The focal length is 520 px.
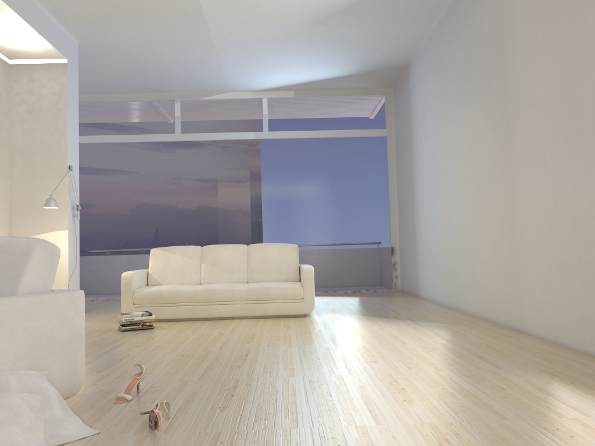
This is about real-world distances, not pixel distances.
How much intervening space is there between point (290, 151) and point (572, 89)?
590cm

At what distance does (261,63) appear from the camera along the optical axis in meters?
7.75

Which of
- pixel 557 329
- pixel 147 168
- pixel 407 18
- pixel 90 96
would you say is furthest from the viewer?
pixel 147 168

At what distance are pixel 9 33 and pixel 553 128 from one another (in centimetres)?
558

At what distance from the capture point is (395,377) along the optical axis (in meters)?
2.97

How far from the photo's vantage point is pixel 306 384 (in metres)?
2.86

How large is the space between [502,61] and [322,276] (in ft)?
16.9

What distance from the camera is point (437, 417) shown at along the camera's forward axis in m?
2.25

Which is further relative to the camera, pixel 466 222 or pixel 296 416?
pixel 466 222

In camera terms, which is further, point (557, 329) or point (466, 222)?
point (466, 222)

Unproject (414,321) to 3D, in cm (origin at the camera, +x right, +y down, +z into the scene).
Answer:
(118, 100, 521)

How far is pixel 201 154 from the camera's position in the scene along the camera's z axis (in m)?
15.0

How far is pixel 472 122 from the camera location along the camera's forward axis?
5390 millimetres

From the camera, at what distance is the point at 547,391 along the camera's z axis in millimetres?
2586

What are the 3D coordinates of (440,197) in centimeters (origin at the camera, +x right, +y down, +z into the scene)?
(182, -33, 655)

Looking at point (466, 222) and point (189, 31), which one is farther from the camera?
point (189, 31)

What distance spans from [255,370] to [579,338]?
7.29 ft

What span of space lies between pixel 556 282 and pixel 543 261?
24 centimetres

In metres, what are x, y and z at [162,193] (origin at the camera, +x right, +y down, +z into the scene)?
(-3.71, -0.81, 14.14)

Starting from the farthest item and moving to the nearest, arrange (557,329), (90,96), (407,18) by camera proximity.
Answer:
(90,96)
(407,18)
(557,329)

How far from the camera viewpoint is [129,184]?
44.4ft

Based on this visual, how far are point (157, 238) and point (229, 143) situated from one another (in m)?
5.84

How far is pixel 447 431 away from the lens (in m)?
2.07
